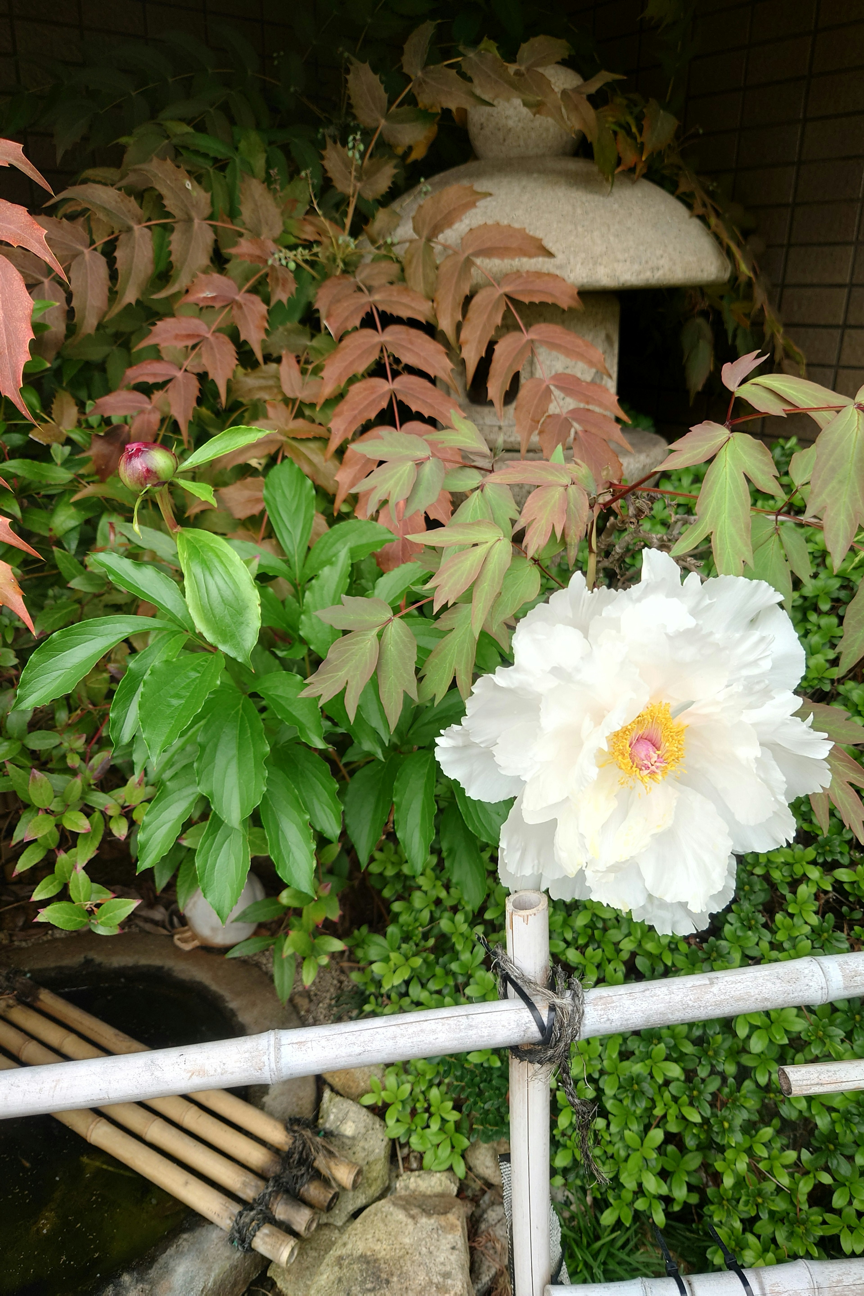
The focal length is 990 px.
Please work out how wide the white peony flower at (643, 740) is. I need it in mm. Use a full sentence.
From the image, the width of the white peony flower at (643, 740) is estimated at 176 mm.
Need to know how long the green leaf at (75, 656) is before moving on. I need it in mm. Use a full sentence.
The overall length of the green leaf at (75, 656) works out to 98 mm.
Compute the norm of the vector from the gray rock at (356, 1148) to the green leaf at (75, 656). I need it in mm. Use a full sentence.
distance from the gray rock at (356, 1148) to the green leaf at (75, 656) is roughly 492 mm
